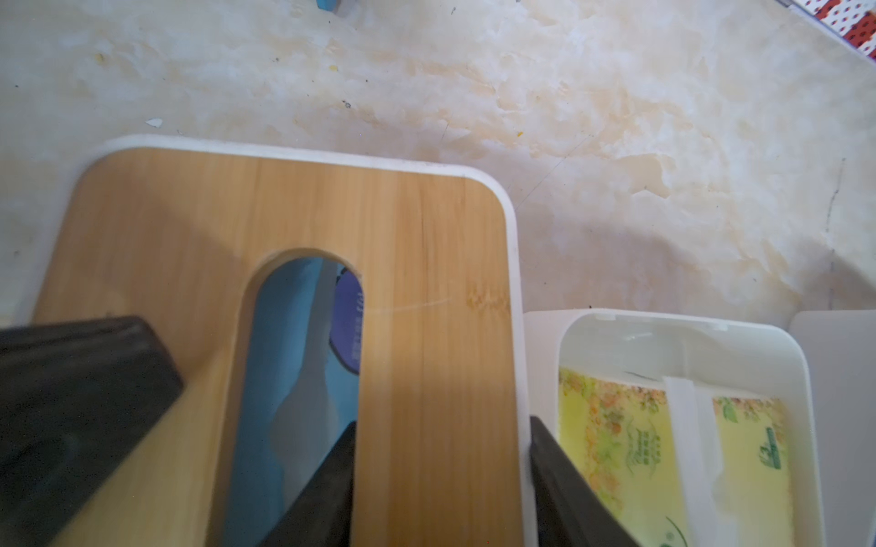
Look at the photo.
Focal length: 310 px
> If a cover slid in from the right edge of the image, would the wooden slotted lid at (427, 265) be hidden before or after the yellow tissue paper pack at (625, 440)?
After
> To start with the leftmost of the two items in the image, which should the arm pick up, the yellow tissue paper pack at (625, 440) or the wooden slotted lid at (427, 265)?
The wooden slotted lid
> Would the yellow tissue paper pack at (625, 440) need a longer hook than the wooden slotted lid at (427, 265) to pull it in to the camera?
Yes
